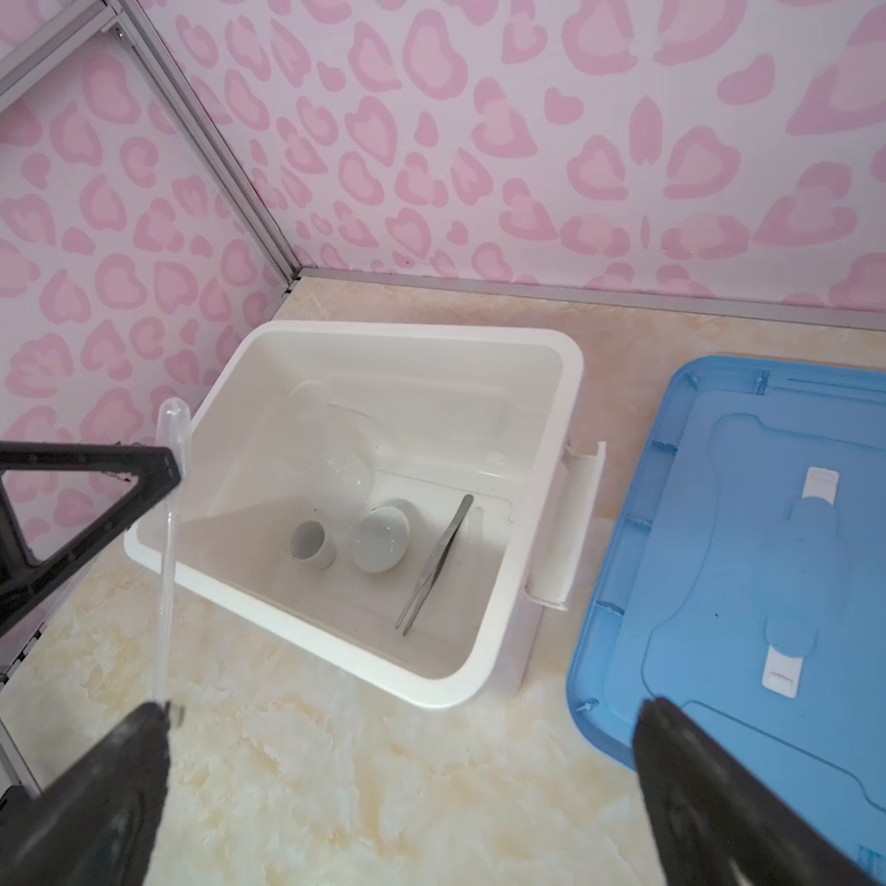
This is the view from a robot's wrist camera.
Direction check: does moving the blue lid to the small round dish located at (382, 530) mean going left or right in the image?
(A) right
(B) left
(B) left
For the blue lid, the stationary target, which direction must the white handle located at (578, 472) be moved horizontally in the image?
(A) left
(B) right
(B) right
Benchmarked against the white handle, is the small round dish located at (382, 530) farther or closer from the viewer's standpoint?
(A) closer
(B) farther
(B) farther
